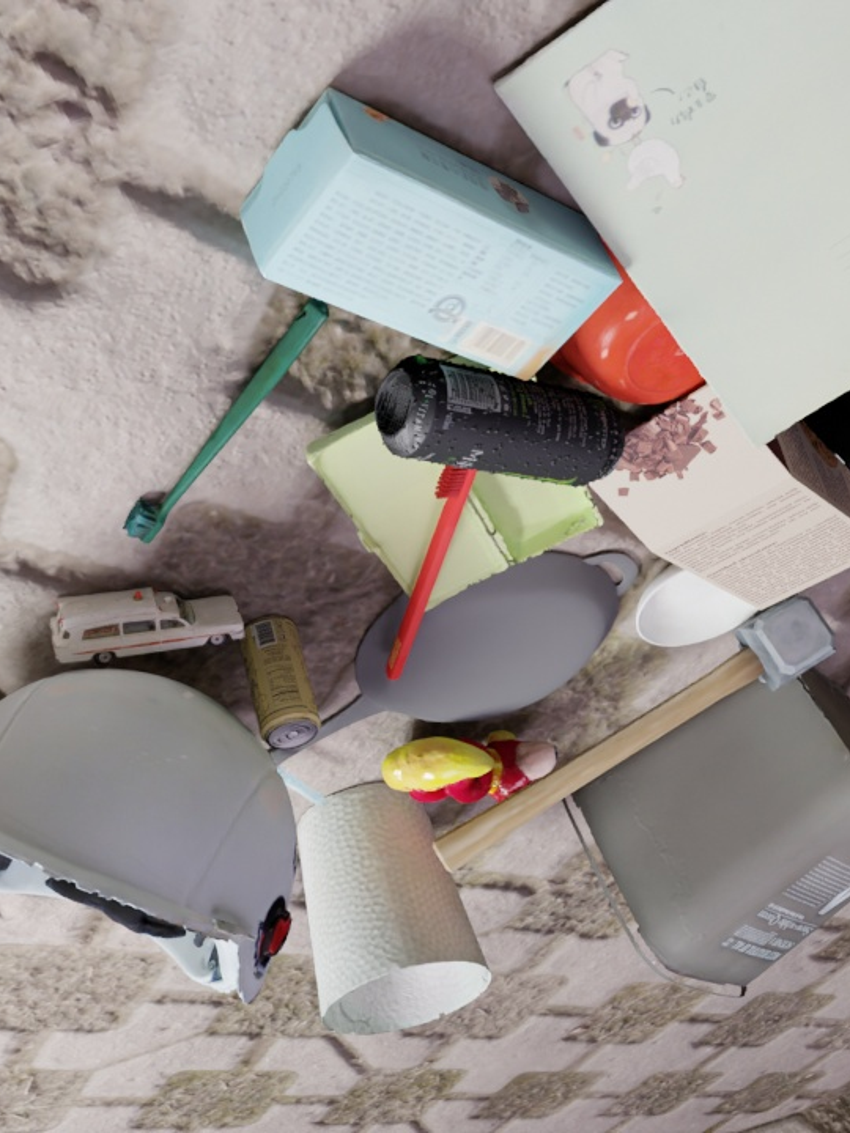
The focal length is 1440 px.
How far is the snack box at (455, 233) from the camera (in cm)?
68.0
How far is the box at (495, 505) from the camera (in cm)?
85.2
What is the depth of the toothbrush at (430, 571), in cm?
88.1
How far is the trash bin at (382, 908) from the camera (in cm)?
114.2
